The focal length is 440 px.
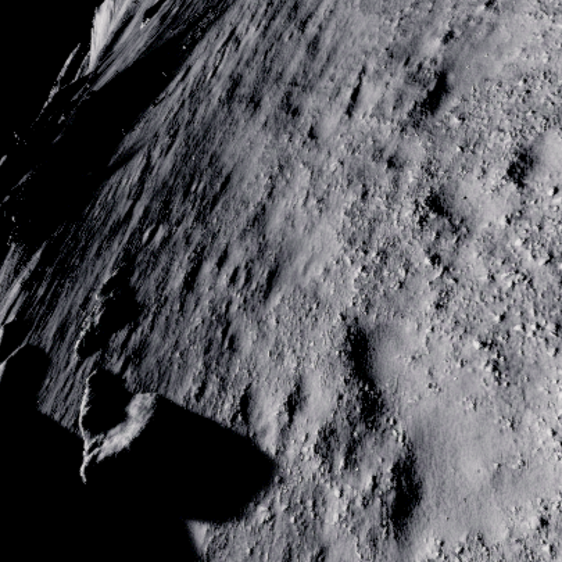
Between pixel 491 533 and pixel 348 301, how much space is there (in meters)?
3.12

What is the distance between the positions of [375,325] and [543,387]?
6.66 feet

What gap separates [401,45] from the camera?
28.4 feet

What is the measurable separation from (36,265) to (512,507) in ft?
70.9

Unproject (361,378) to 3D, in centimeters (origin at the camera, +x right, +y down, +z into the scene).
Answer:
(96, 120, 592)

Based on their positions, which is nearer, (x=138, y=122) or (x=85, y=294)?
(x=85, y=294)

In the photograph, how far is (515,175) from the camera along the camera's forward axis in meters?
5.69

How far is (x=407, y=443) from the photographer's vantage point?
514cm

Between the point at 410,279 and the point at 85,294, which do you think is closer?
the point at 410,279

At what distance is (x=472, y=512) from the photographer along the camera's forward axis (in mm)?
4445

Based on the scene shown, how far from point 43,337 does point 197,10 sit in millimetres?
22061

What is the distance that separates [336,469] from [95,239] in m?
14.5

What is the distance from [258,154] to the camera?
10.8 meters

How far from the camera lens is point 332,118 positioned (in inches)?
363

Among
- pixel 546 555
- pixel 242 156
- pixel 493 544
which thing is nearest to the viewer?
pixel 546 555

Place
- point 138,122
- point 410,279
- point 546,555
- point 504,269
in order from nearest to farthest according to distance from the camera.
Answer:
point 546,555 < point 504,269 < point 410,279 < point 138,122

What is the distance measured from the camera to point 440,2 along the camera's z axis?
844cm

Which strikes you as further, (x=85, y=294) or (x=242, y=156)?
(x=85, y=294)

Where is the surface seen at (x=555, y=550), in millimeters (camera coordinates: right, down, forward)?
(2078, 2062, 3947)

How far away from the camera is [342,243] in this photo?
7.30 m

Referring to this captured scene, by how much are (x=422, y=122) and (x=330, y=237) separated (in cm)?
230

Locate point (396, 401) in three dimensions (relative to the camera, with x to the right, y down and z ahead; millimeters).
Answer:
(1269, 1360, 5454)

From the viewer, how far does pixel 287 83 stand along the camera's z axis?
1154 cm
